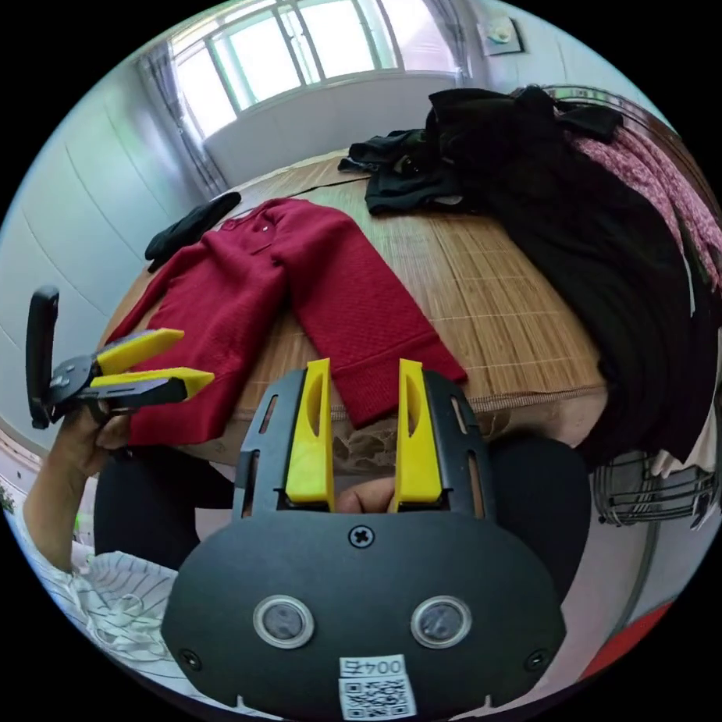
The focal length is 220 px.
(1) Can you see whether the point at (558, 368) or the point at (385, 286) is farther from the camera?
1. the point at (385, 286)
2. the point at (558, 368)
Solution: 1. the point at (385, 286)
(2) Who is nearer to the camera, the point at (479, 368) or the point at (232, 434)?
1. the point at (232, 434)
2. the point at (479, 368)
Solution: 2. the point at (479, 368)
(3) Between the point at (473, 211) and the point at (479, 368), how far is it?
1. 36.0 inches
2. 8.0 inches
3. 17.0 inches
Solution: 3. 17.0 inches
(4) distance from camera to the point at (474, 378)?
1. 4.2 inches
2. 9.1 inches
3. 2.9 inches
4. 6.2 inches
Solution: 2. 9.1 inches
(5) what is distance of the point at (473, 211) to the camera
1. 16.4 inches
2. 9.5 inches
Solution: 1. 16.4 inches
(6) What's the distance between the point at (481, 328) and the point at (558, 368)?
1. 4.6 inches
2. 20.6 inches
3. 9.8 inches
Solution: 1. 4.6 inches
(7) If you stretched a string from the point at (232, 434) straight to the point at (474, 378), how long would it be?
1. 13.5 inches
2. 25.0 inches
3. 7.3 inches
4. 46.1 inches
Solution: 1. 13.5 inches
